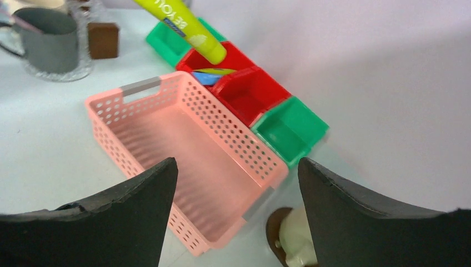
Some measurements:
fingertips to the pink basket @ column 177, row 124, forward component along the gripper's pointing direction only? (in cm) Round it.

25 centimeters along the approach axis.

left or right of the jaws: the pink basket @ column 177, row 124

Left, no doubt.

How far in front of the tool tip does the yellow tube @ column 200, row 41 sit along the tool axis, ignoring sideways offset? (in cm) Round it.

It's 20 centimeters.

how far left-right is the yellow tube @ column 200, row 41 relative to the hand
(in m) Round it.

Best guess: 0.05 meters left.

